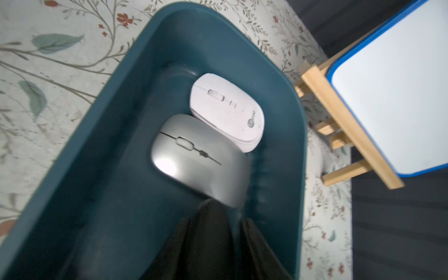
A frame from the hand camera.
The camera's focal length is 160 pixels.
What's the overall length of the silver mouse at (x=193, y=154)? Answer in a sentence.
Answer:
Along its longest axis, the silver mouse at (x=193, y=154) measures 4.1 inches.
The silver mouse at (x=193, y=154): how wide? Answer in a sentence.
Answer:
Measured across, the silver mouse at (x=193, y=154) comes to 2.1 inches.
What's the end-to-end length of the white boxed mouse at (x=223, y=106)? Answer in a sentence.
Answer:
Based on the photo, the length of the white boxed mouse at (x=223, y=106) is estimated at 3.4 inches.
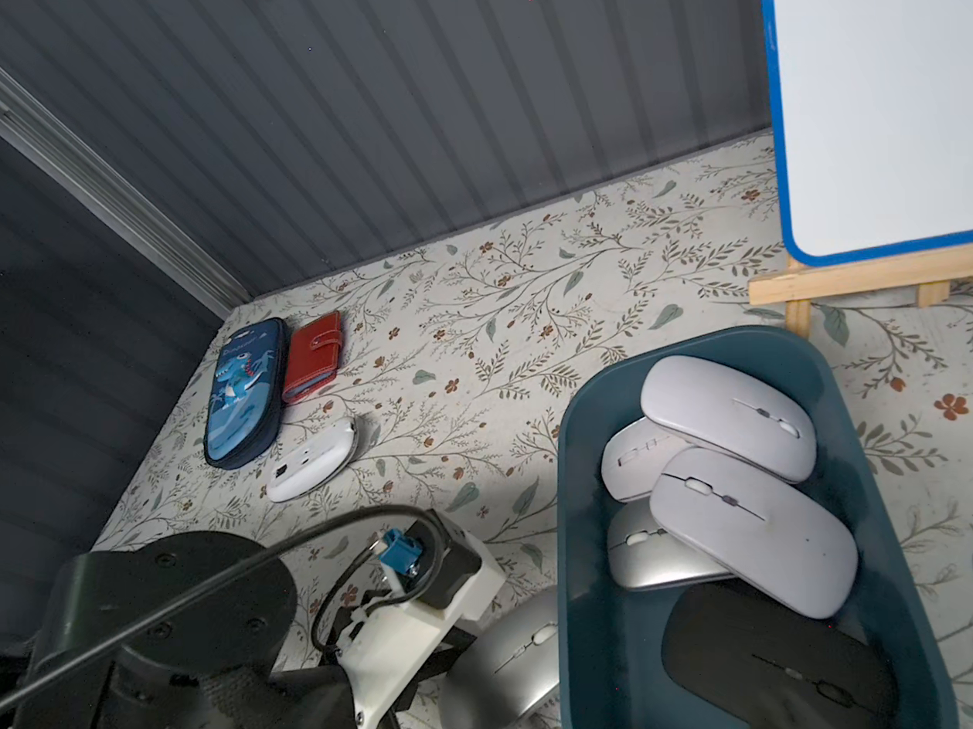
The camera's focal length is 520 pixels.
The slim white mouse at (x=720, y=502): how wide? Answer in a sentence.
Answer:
Measured across, the slim white mouse at (x=720, y=502) comes to 2.2 inches.
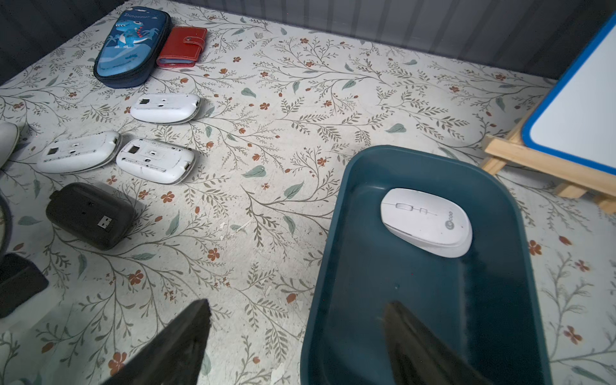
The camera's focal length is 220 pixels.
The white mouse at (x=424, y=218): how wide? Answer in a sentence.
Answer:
Measured across, the white mouse at (x=424, y=218) comes to 2.3 inches.
